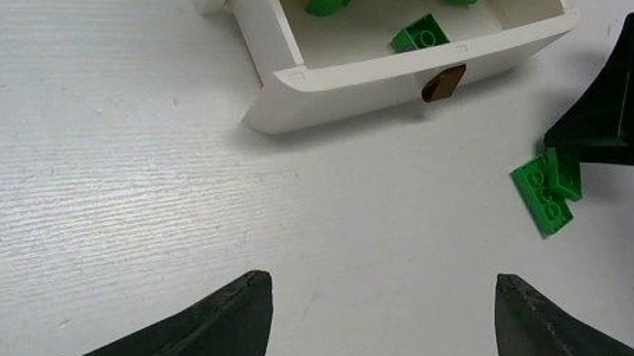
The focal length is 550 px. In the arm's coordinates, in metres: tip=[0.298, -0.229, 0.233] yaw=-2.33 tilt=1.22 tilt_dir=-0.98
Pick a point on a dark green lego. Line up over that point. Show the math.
Dark green lego: pixel (548, 210)
Where the gripper would land: (212, 333)
Error right in the image ≈ 0.260 m
Error up in the image ≈ 0.111 m
Image right, in the arm's axes = (cos(yaw), sin(yaw)) = (cos(-2.33), sin(-2.33)) = (-0.688, -0.725)
Image up, in the arm's axes = (-sin(yaw), cos(yaw)) = (0.725, -0.688)
Move = error right × image right + error up × image up = 0.260 × (-0.688, -0.725) + 0.111 × (0.725, -0.688) = (-0.098, -0.265) m
New position = tip + move = (0.298, -0.229) + (-0.098, -0.265) = (0.200, -0.494) m
Distance to move = √((-0.098)² + (-0.265)²) = 0.283 m
Already lined up (within 0.02 m)? 0.283 ≥ 0.02, so no
